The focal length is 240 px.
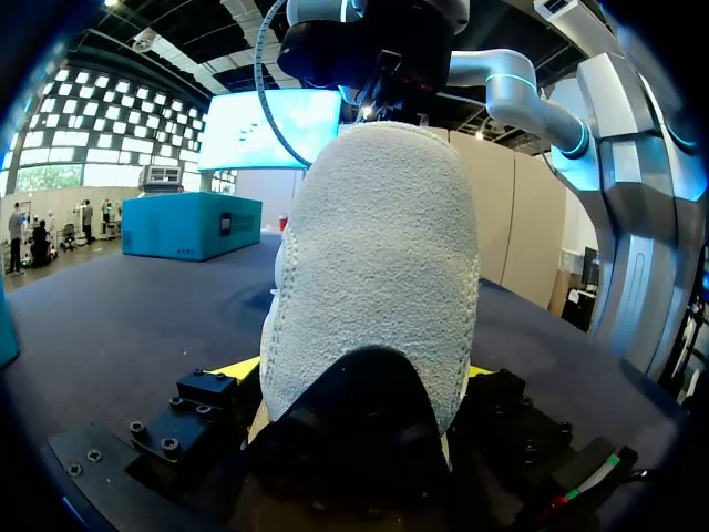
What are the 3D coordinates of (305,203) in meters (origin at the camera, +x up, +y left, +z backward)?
(0.023, 0.016, -0.076)

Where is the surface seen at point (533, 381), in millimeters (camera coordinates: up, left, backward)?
(-89, -145, -131)

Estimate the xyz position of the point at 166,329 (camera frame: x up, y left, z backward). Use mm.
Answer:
(-52, 165, -155)

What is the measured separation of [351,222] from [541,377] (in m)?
0.200

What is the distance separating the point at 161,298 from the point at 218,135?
1.674m

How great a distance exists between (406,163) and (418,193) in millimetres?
11

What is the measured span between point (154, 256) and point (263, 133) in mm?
1344

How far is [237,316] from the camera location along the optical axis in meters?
0.210

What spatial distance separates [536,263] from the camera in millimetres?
2062

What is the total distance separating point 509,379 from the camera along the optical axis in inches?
2.92

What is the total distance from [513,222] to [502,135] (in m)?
4.109

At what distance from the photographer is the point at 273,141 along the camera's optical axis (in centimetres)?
137.5

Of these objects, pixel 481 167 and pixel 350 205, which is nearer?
pixel 350 205

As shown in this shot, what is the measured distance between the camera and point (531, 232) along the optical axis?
2.007m

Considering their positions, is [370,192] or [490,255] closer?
[370,192]

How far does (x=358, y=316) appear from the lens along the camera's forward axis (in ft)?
0.225

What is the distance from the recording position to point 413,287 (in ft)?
0.225

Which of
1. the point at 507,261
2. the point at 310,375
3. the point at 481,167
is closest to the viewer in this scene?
the point at 310,375

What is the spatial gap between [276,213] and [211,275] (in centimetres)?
227.7

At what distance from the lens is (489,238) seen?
210.8 centimetres

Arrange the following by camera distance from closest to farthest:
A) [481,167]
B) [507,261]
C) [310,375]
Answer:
1. [310,375]
2. [481,167]
3. [507,261]

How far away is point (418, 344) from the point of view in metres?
0.067
